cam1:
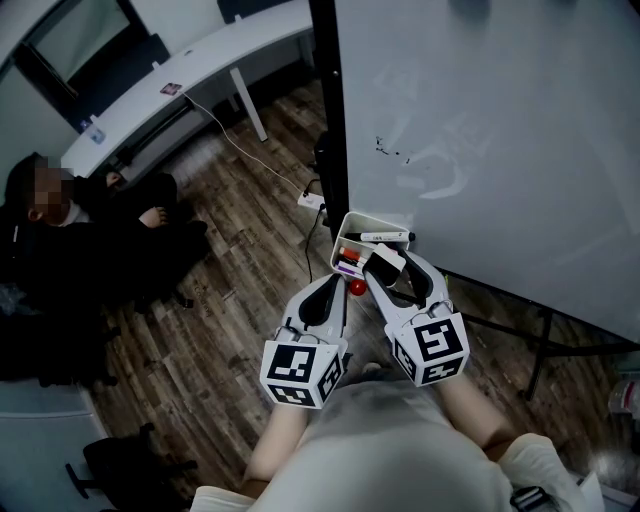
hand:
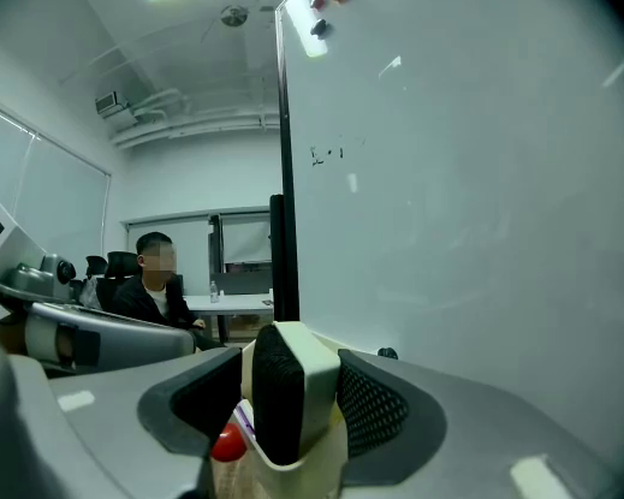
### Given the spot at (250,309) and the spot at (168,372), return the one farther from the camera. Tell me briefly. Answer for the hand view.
The more distant is the spot at (250,309).

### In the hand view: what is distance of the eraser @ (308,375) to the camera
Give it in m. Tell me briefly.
Estimated at 0.079 meters.

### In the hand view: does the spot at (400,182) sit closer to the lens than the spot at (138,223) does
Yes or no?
Yes

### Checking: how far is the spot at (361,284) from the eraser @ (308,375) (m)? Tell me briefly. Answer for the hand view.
Somewhere around 0.085 meters.

